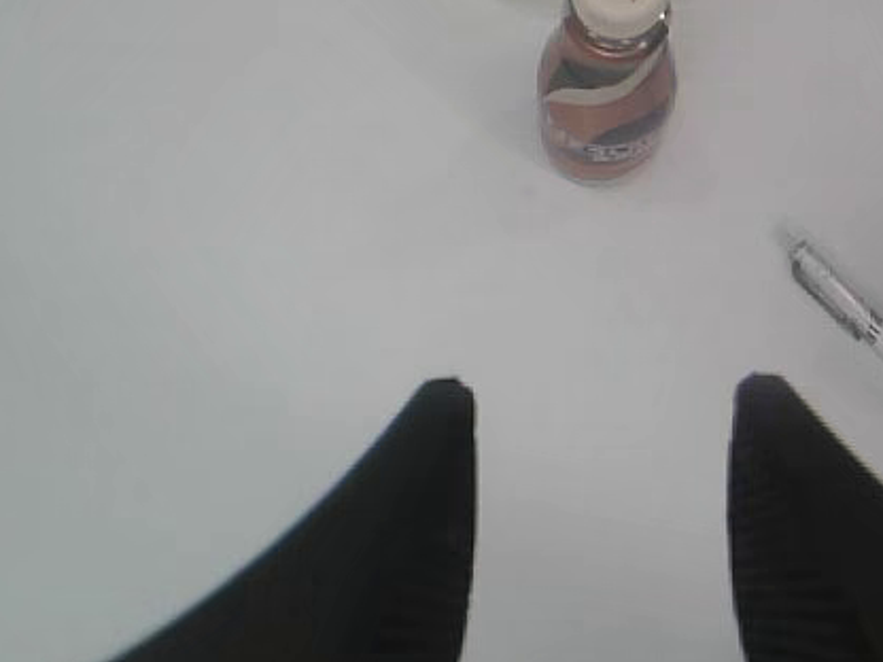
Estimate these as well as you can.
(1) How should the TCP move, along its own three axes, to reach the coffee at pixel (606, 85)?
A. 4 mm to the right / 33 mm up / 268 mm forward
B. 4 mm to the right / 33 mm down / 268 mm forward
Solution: B.
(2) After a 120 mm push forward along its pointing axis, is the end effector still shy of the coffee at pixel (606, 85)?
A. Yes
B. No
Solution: A.
